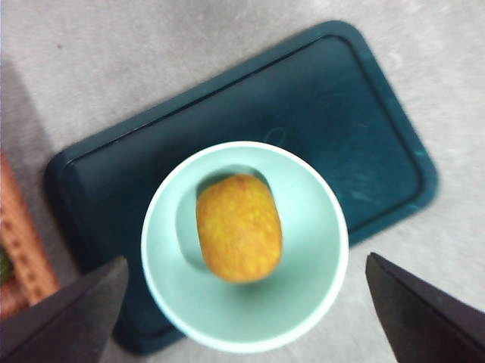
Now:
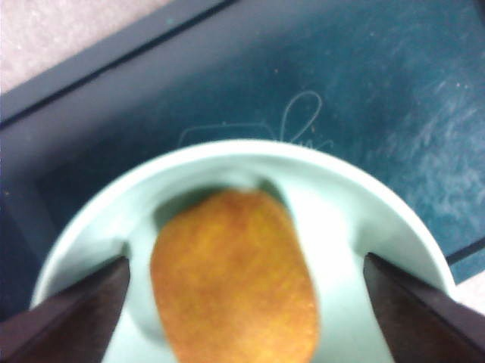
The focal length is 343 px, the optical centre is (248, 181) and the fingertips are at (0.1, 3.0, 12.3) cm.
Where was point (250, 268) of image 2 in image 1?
[246, 208]
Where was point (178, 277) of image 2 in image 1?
[211, 210]
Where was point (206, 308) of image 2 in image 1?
[223, 226]
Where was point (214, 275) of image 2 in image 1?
[228, 211]
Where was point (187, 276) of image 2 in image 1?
[215, 210]
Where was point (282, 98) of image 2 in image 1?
[264, 130]
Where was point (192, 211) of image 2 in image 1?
[216, 181]
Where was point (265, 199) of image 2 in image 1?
[256, 179]
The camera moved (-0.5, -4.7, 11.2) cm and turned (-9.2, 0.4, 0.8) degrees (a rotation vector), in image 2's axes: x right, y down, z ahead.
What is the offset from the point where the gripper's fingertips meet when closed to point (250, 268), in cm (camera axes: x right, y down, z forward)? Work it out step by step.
In image 1: (246, 208)
Lens distortion: small
Corrected for the turn = (246, 208) rotated by (9.2, -0.4, -0.8) degrees = (244, 153)
Disparity in y = 153 - 268 = -115 px
Pixels from centre = 153 - 181 = -28 px
Depth = (focal length · move down - pixels from centre · move ahead) / disparity = (343 · (-4.7) - (-28) · 11.2) / (-115) = (-1612.1 - (-313.6)) / (-115) = -1298.5 / (-115) = 11.3 cm
Right of the camera = (x - centre x) · depth / focal length = (250 - 248) · 11.3 / 343 = 0.1 cm
Down from the camera = (y - centre y) · depth / focal length = (268 - 181) · 11.3 / 343 = 2.9 cm
From the fingertips = (right, down, depth) - fingertips = (0.1, 2.9, 11.3) - (0.1, 3.0, 12.3) = (0.0, -0.1, -1.0) cm
If I closed now, would that point be between the fingertips? yes
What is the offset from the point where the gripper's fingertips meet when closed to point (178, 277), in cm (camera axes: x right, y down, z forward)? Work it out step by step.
In image 1: (211, 210)
Lens distortion: small
Corrected for the turn = (211, 210) rotated by (9.2, -0.4, -0.8) degrees = (209, 155)
Disparity in y = 155 - 277 = -122 px
Pixels from centre = 155 - 181 = -26 px
Depth = (focal length · move down - pixels from centre · move ahead) / disparity = (343 · (-4.7) - (-26) · 11.2) / (-122) = (-1612.1 - (-291.2)) / (-122) = -1320.9 / (-122) = 10.8 cm
Right of the camera = (x - centre x) · depth / focal length = (178 - 248) · 10.8 / 343 = -2.2 cm
Down from the camera = (y - centre y) · depth / focal length = (277 - 181) · 10.8 / 343 = 3.0 cm
From the fingertips = (right, down, depth) - fingertips = (-2.2, 3.0, 10.8) - (0.1, 3.0, 12.3) = (-2.3, 0.0, -1.5) cm
If I closed now, would that point be between the fingertips? maybe
